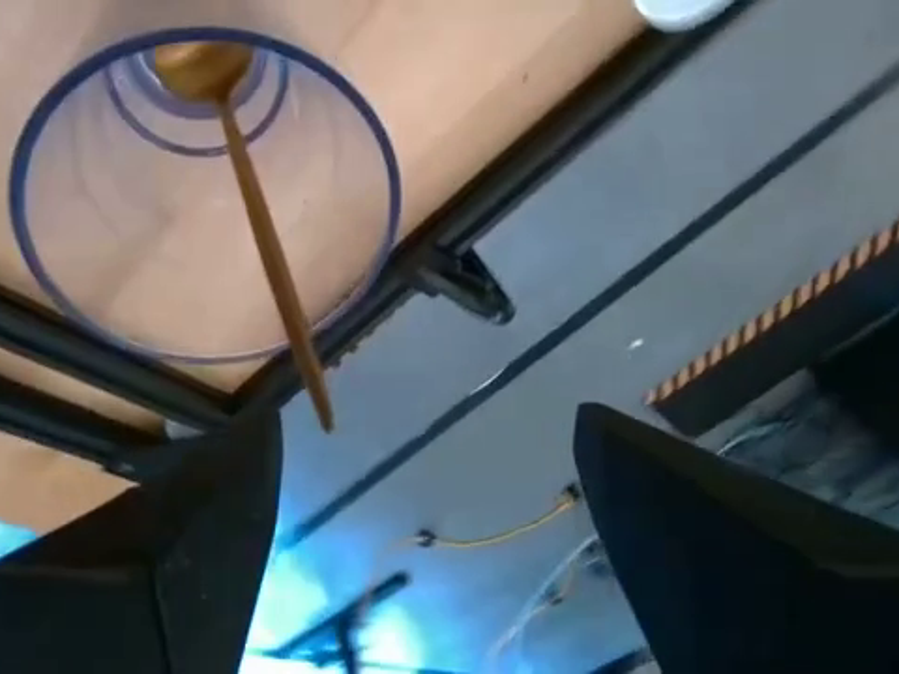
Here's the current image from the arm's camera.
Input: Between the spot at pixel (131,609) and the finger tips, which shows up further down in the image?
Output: The spot at pixel (131,609).
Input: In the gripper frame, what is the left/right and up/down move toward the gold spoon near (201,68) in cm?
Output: Left by 7.0 centimetres; up by 6.9 centimetres.
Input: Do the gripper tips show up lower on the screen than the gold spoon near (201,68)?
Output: Yes.
